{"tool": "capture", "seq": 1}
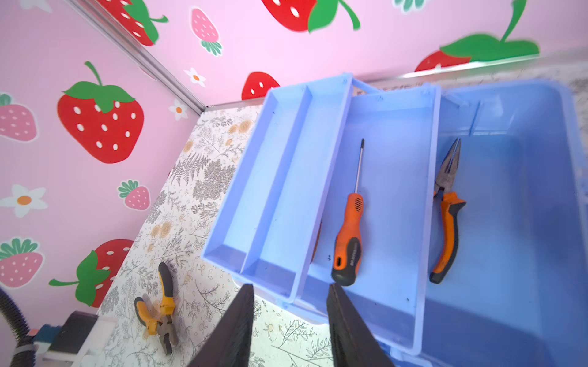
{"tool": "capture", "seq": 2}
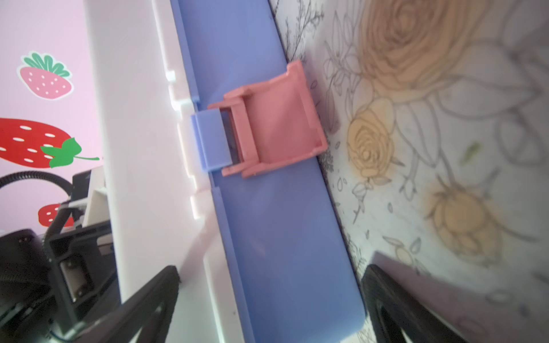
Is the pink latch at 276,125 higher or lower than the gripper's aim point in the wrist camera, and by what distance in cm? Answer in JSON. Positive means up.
{"up_cm": 5.8}
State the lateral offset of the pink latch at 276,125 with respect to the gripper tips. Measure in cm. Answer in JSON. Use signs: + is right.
{"right_cm": 0.4}
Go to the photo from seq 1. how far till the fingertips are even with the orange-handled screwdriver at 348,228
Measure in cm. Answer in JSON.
{"value_cm": 9.5}
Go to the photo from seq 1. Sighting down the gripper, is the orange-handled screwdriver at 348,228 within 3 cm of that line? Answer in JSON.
{"value": false}
